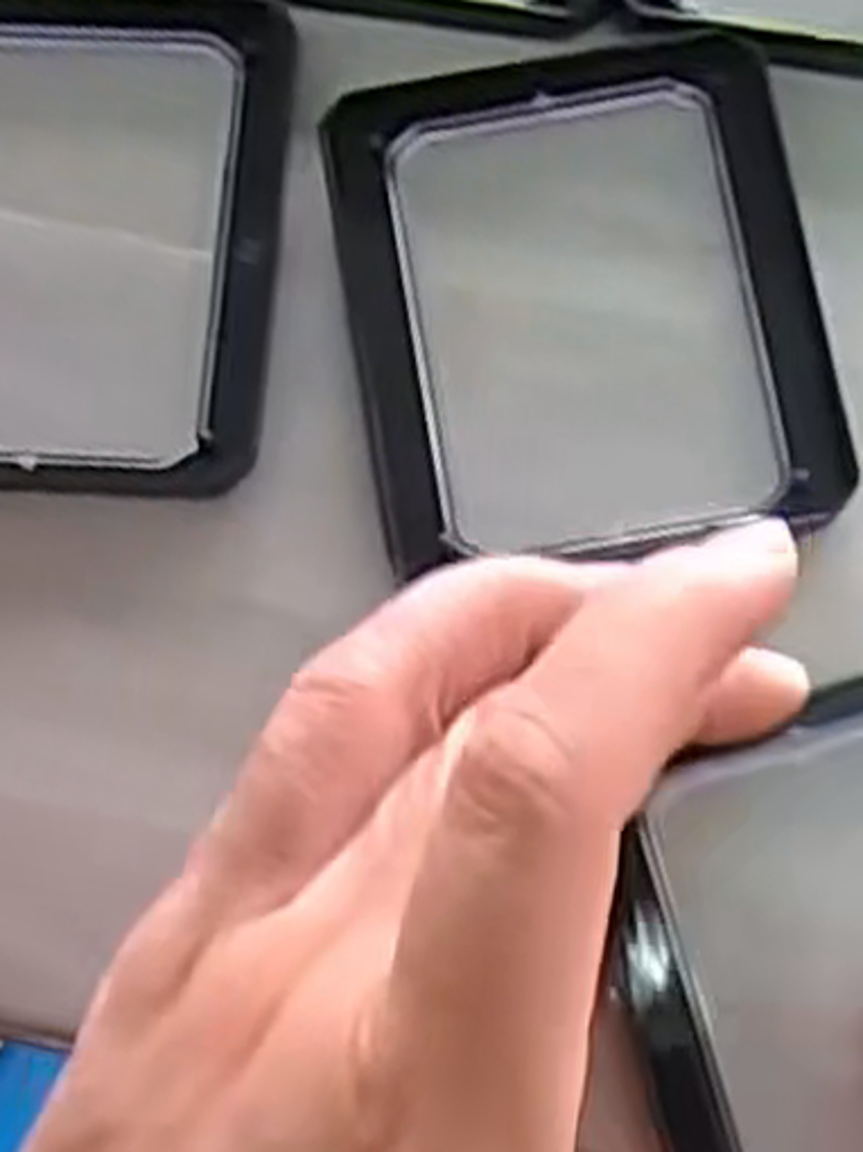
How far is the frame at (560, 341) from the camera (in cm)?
25.2
